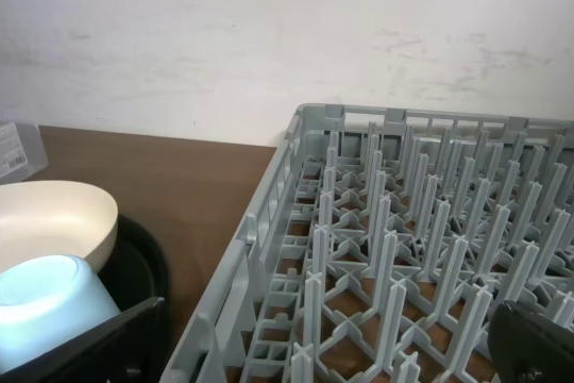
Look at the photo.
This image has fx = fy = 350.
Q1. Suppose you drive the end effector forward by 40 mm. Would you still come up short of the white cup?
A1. Yes.

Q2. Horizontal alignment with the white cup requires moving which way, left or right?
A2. left

